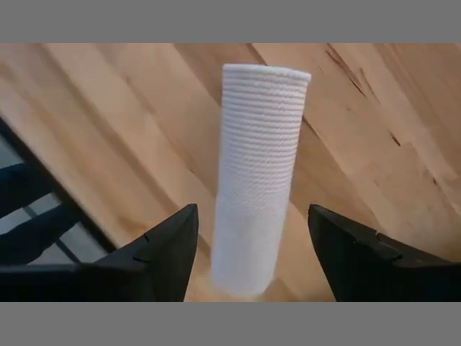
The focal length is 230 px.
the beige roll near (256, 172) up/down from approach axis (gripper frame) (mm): 3 up
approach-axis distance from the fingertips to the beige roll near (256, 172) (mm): 45
